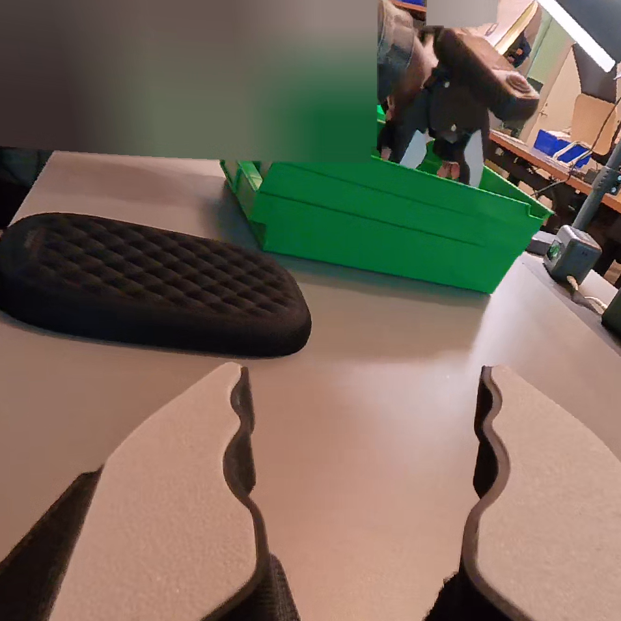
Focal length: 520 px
Is the surface at (60, 350) farther from the camera than the surface at (317, 181), or is it the other way around?
the surface at (317, 181)
Estimate how far from the lens the surface at (539, 289) is. [inches]
25.6 in
Give the 3D distance separating the surface at (539, 289) and the surface at (168, 324). [inches]
19.9 in
does the camera sit more than 9 in from the surface at (400, 384)
Write 1 for yes and 0 for no.
1
What depth would a depth sensor at the camera report for the surface at (168, 324) in inches?
12.1 in
